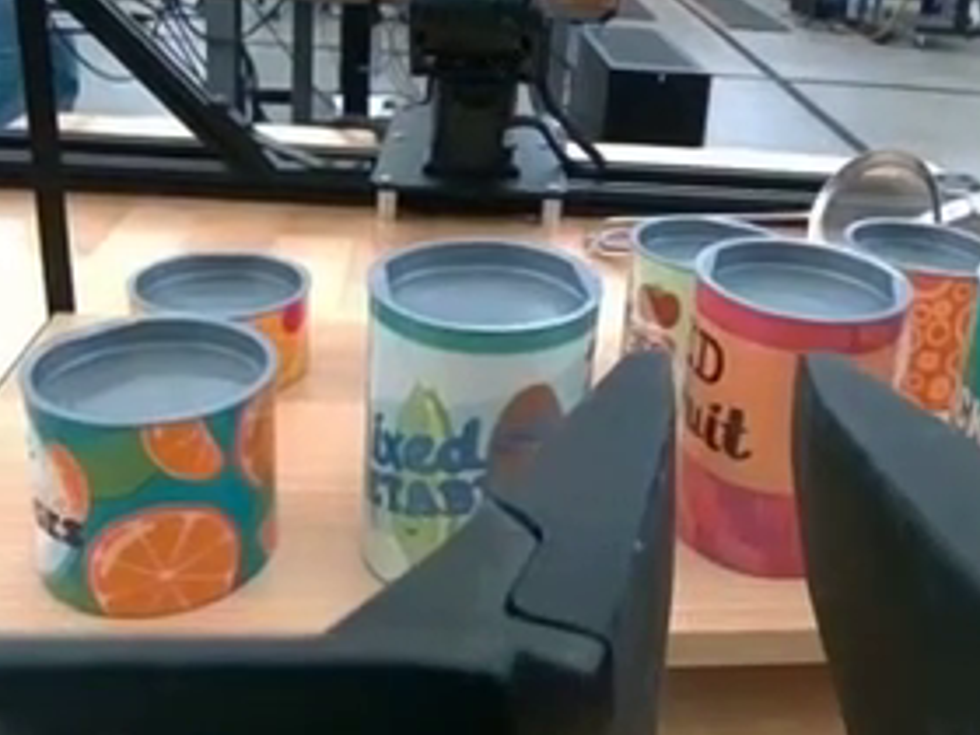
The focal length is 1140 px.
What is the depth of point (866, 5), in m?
4.496
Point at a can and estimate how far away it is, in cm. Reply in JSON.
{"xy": [799, 299], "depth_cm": 33.6}
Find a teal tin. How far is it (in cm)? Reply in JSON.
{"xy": [145, 390], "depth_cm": 30.3}
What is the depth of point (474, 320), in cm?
31.0
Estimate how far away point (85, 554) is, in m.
0.288
